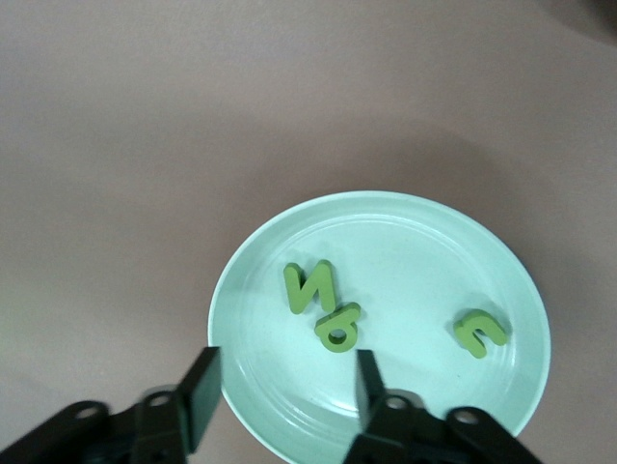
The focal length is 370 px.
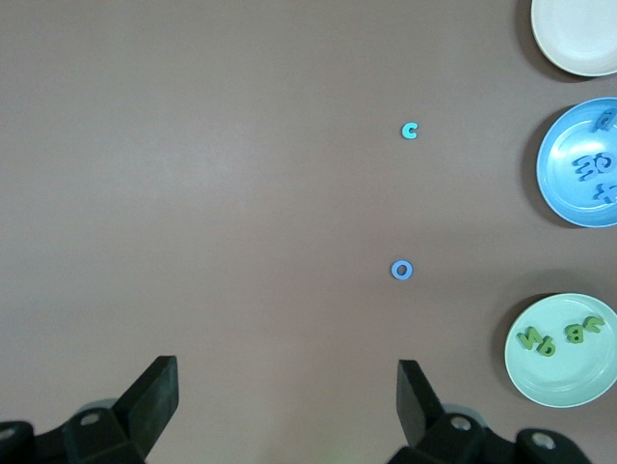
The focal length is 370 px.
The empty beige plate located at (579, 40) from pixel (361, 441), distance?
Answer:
753 millimeters
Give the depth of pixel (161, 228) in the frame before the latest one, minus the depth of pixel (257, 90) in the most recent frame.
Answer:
-351 millimeters
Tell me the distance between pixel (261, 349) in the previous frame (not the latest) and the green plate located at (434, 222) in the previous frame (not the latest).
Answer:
137 millimeters
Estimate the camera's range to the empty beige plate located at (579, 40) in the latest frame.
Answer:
578 millimeters
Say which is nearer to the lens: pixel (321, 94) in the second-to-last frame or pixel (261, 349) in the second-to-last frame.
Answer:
Pixel (321, 94) in the second-to-last frame
